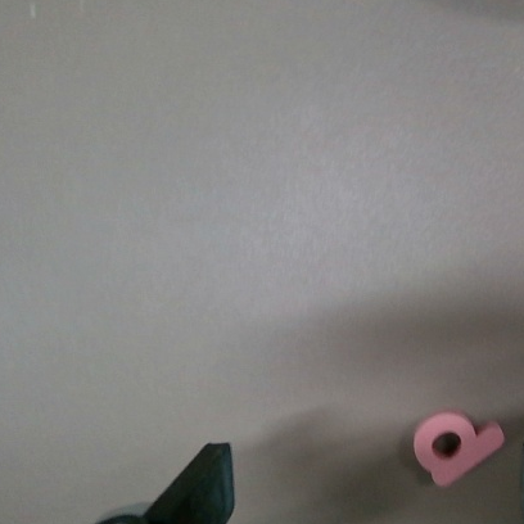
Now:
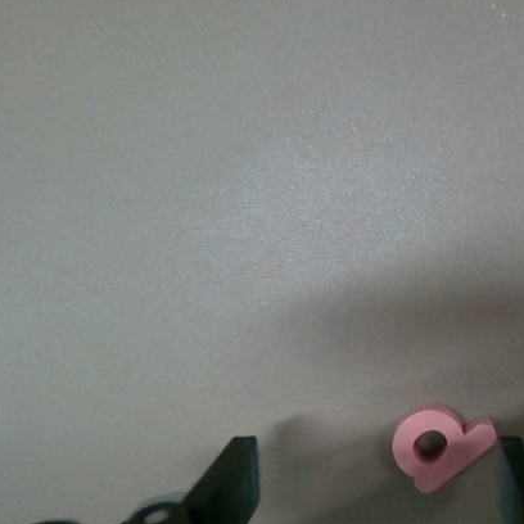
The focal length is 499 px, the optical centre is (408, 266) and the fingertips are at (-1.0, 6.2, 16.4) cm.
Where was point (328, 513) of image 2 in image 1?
[345, 500]
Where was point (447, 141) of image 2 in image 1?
[472, 182]
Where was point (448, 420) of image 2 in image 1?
[463, 423]
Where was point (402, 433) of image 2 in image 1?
[422, 433]
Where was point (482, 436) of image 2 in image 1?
[491, 438]
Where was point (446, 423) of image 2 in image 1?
[461, 425]
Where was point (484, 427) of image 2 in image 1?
[493, 430]
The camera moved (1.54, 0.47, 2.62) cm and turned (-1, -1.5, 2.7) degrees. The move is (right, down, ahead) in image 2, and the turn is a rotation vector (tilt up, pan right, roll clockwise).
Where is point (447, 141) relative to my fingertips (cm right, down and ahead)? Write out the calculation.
Same point in image 1: (472, 182)
Lens distortion: small
With the camera's turn undone = (472, 182) rotated by (1, 1.5, -2.7) degrees = (481, 169)
Shift in x = 481 - 447 = 34 px
Pixels from centre = 481 - 408 = 73 px
Depth = (focal length * move right - pixels from centre * move ahead) / shift = (499 * 1.54 - 73 * 2.62) / 34 = (768.46 - 191.26) / 34 = 577.2 / 34 = 17.0 cm
Right of the camera = (x - centre x) * depth / focal length = (447 - 408) * 17.0 / 499 = 1.3 cm
Down from the camera = (y - centre y) * depth / focal length = (141 - 266) * 17.0 / 499 = -4.3 cm
Offset = (right, down, depth) - fingertips = (1.3, -4.3, 17.0) - (-1.0, 6.2, 16.4) = (2.3, -10.5, 0.6) cm
Between the fingers? no
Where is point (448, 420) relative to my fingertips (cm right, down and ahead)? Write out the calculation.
Same point in image 1: (463, 423)
Lens distortion: small
With the camera's turn undone = (463, 423) rotated by (1, 1.5, -2.7) degrees = (483, 411)
Shift in x = 483 - 448 = 35 px
Pixels from centre = 483 - 408 = 75 px
Depth = (focal length * move right - pixels from centre * move ahead) / shift = (499 * 1.54 - 75 * 2.62) / 35 = (768.46 - 196.5) / 35 = 571.96 / 35 = 16.3 cm
Right of the camera = (x - centre x) * depth / focal length = (448 - 408) * 16.3 / 499 = 1.3 cm
Down from the camera = (y - centre y) * depth / focal length = (420 - 266) * 16.3 / 499 = 5.0 cm
Offset = (right, down, depth) - fingertips = (1.3, 5.0, 16.3) - (-1.0, 6.2, 16.4) = (2.3, -1.2, -0.1) cm
Between the fingers? maybe
